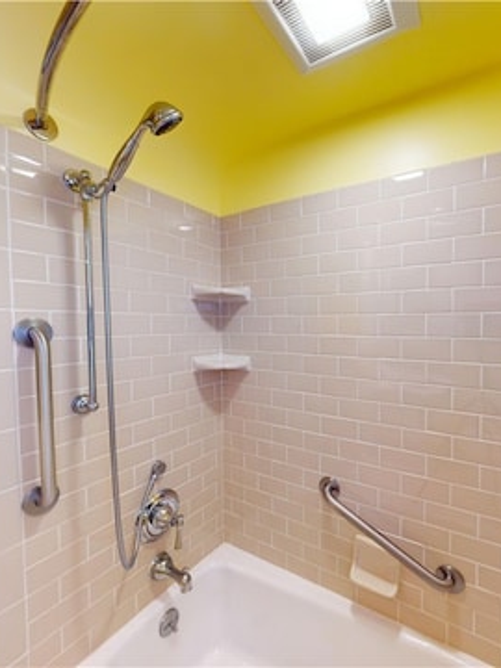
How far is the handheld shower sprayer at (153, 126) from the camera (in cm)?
79.5
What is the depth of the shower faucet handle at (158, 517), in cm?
119.4
